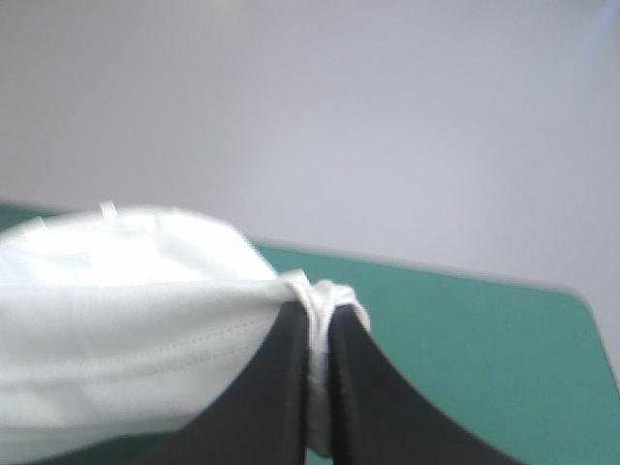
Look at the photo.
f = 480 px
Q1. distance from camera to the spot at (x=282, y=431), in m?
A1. 0.067

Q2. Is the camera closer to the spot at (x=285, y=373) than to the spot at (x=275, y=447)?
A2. no

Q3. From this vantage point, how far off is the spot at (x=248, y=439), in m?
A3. 0.065

